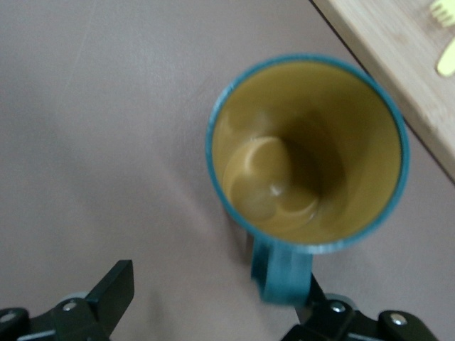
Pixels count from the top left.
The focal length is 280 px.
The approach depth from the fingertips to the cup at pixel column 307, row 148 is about 33 millimetres.
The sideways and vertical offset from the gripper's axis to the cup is 64 millimetres right and 77 millimetres up.
